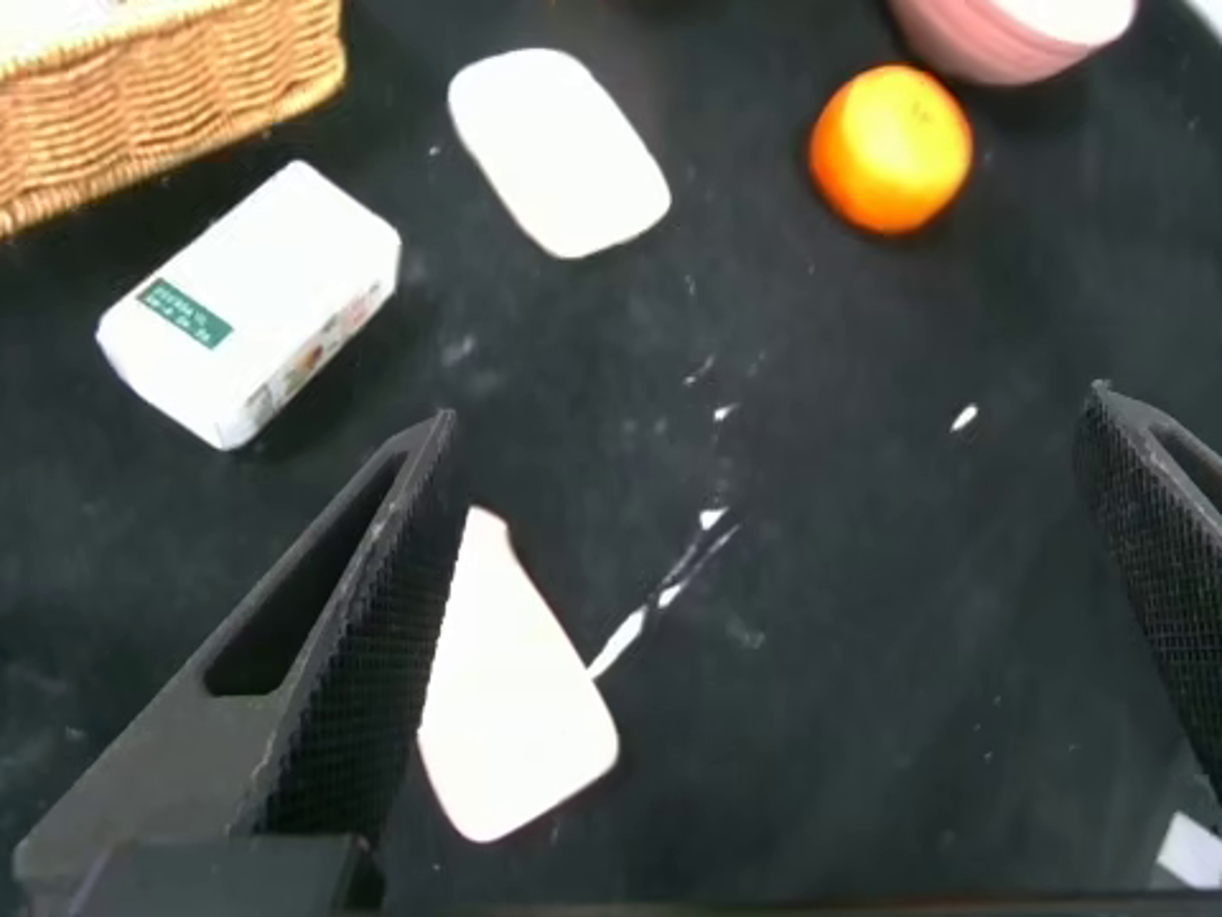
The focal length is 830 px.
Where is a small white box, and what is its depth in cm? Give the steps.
Position in the image: (248, 309)
Endpoints: (152, 403), (353, 201)
Apparent size = sqrt((353 - 152)^2 + (403 - 201)^2) = 285 px
Physical size ≈ 8.4 cm
Depth = focal length * physical size / apparent size = 830 * 8.4 / 285 = 24.5 cm
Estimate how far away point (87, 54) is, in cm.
22.1
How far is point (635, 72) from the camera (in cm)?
38.0
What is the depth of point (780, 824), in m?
0.288
